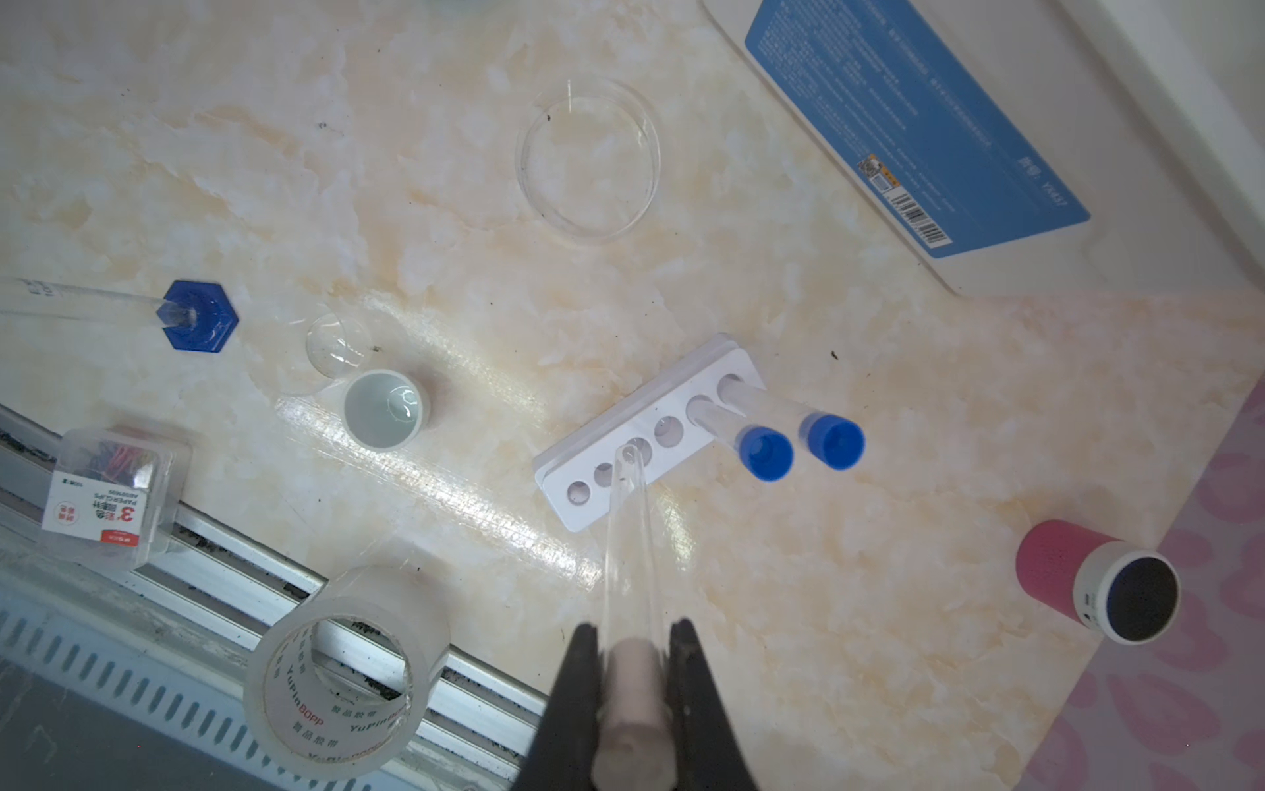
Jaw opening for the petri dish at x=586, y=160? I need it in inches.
about 4 inches
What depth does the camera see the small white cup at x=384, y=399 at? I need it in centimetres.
about 26 centimetres
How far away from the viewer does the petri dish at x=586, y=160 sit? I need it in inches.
about 11 inches
